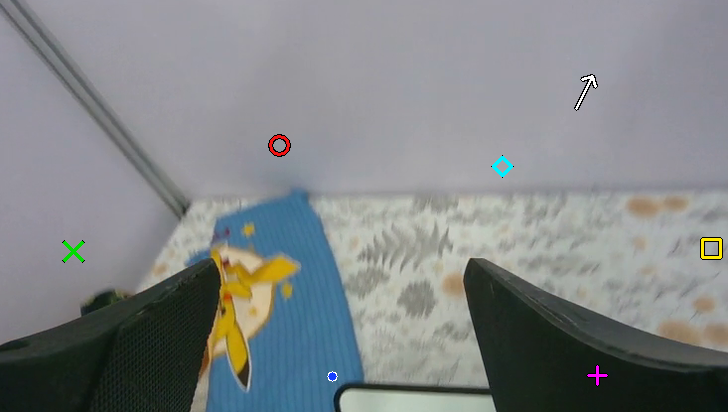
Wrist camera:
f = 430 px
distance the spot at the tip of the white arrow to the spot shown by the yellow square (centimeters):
27.1
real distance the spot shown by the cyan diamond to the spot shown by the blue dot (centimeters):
40.6
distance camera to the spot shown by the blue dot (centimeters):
55.3
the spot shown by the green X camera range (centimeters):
73.9
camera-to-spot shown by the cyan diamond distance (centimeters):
68.3
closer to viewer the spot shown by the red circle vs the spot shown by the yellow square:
spot shown by the yellow square
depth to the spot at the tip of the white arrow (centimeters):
54.6
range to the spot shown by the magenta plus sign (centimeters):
7.4
